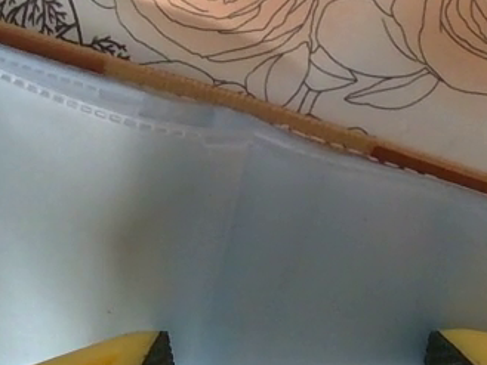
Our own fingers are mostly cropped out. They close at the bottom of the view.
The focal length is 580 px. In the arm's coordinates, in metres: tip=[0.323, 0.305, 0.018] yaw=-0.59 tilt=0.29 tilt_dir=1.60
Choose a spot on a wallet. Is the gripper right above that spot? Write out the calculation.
Wallet: at (34, 195)
Where the gripper would land: (305, 352)
Gap right in the image ≈ -0.042 m
Gap up in the image ≈ 0.027 m
Image right, in the arm's axes = (cos(yaw), sin(yaw)) = (cos(-0.59), sin(-0.59)) = (0.831, -0.556)
Image up, in the arm's axes = (-sin(yaw), cos(yaw)) = (0.556, 0.831)
Move = gap right · image right + gap up · image up = -0.042 · (0.831, -0.556) + 0.027 · (0.556, 0.831) = (-0.020, 0.046) m
Goal = tip + move = (0.323, 0.305) + (-0.020, 0.046) = (0.303, 0.351) m
Length of the move = √((-0.020)² + 0.046²) = 0.050 m
Lined up (within 0.02 m)? 0.050 ≥ 0.02, so no
